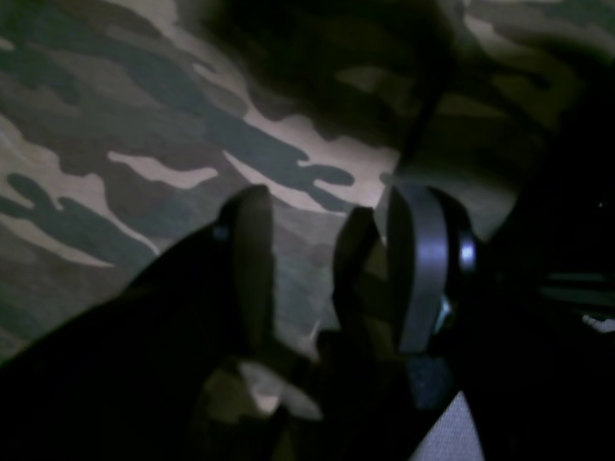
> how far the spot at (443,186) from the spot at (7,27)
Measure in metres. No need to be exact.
~0.18 m
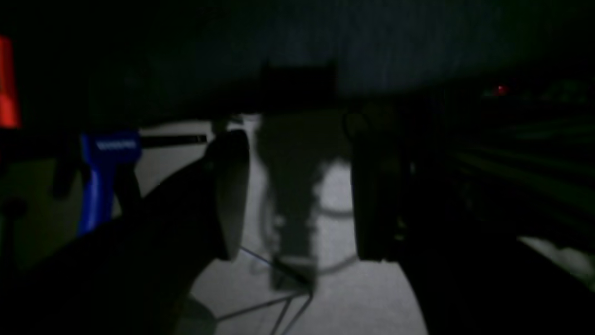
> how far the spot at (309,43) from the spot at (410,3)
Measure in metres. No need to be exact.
~0.05 m
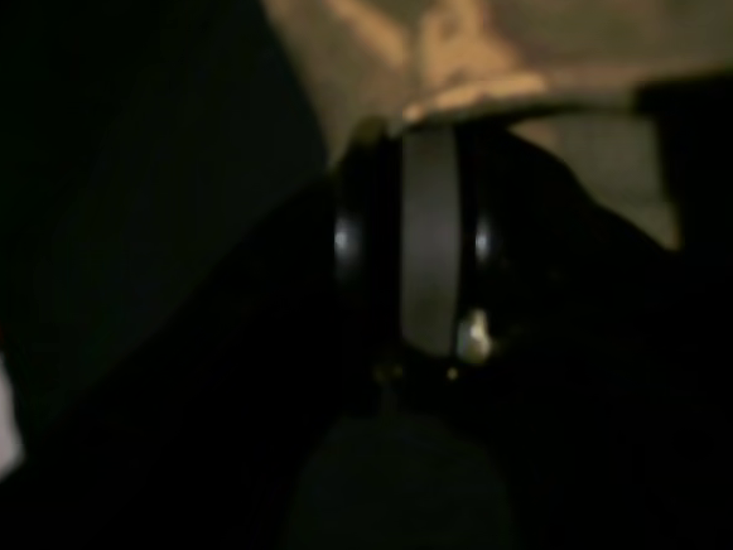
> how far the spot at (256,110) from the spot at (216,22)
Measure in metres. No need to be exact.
~0.05 m
